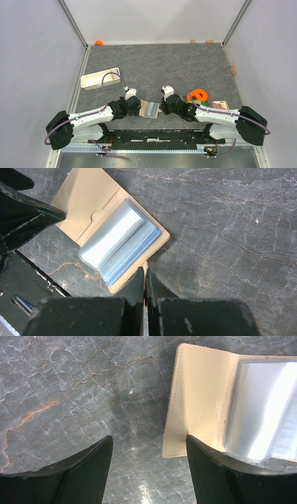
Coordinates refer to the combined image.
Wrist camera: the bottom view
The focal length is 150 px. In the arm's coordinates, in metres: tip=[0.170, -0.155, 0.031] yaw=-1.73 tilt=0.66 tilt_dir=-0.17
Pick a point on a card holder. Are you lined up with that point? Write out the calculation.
Card holder: pixel (196, 399)
Going straight down, the gripper lands at: (148, 432)
Offset right in the picture ≈ 0.046 m
Offset up in the picture ≈ 0.039 m
Picture right, in the arm's axes = (cos(yaw), sin(yaw)) = (cos(-1.73), sin(-1.73)) = (-0.159, -0.987)
Picture up, in the arm's axes = (-sin(yaw), cos(yaw)) = (0.987, -0.159)
Move = offset right × picture right + offset up × picture up = 0.046 × (-0.159, -0.987) + 0.039 × (0.987, -0.159) = (0.031, -0.052) m
Goal = tip + move = (0.170, -0.155) + (0.031, -0.052) = (0.201, -0.207) m
Length of the move = √(0.031² + (-0.052)²) = 0.061 m
Lined up (within 0.02 m)? 0.061 ≥ 0.02, so no
